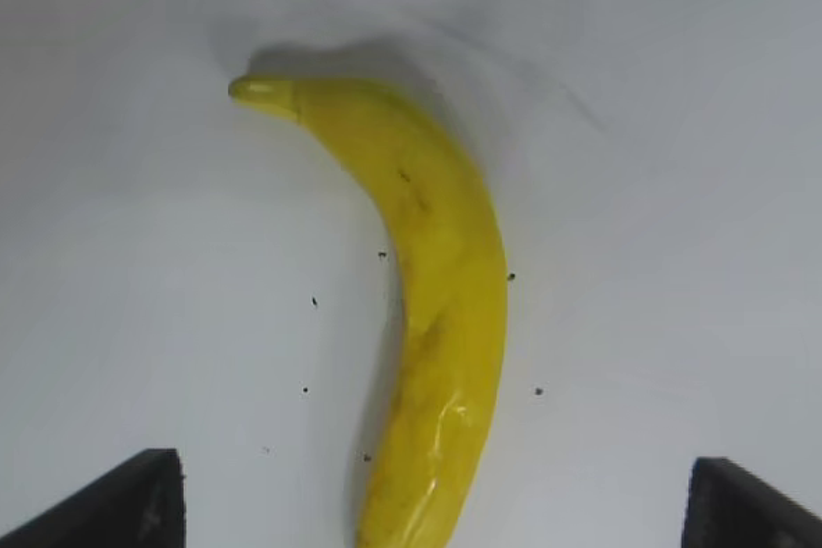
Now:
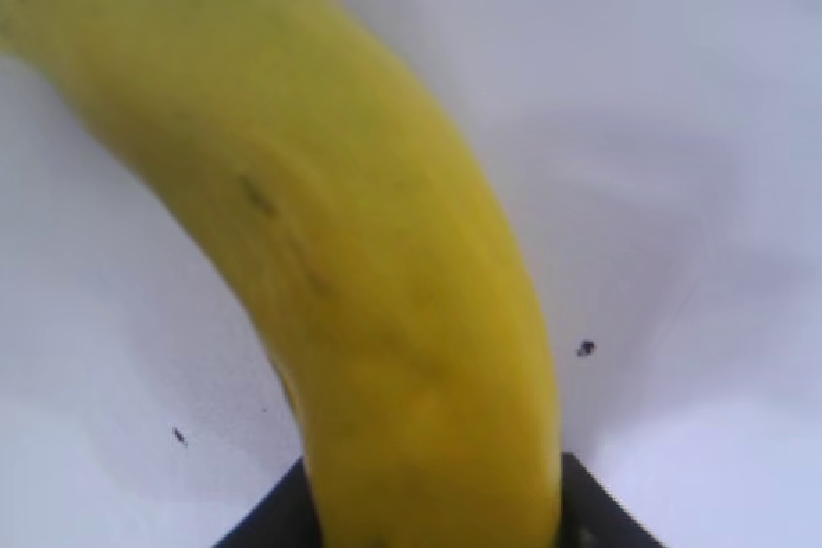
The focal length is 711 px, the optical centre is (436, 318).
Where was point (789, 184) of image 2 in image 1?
[608, 208]
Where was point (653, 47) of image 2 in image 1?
[550, 142]
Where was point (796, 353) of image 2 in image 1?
[610, 288]
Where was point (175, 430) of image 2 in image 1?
[313, 298]
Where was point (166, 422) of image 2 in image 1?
[309, 291]
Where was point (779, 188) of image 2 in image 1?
[603, 209]
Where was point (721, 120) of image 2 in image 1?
[579, 176]
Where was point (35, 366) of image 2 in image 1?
[252, 256]
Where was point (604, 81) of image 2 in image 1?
[529, 154]
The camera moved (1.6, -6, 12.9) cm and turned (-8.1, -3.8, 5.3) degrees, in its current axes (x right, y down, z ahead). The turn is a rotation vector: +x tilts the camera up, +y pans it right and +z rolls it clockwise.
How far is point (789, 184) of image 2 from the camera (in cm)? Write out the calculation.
Match in image 1: (608, 208)
Lens distortion: small
Without the rotation = (608, 208) rotated by (8.1, 3.8, -5.3) degrees = (649, 80)
Parallax in x = 649 - 789 = -140 px
Pixels from centre = 649 - 436 = 213 px
Depth = (focal length * move right - pixels from centre * move ahead) / parallax = (711 * 1.6 - 213 * 12.9) / (-140) = (1137.6 - 2747.7) / (-140) = -1610.1 / (-140) = 11.5 cm
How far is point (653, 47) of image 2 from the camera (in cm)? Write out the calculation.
Match in image 1: (550, 142)
Lens distortion: small
Without the rotation = (550, 142) rotated by (8.1, 3.8, -5.3) degrees = (583, 15)
Parallax in x = 583 - 653 = -70 px
Pixels from centre = 583 - 436 = 147 px
Depth = (focal length * move right - pixels from centre * move ahead) / parallax = (711 * 1.6 - 147 * 12.9) / (-70) = (1137.6 - 1896.3) / (-70) = -758.7 / (-70) = 10.8 cm
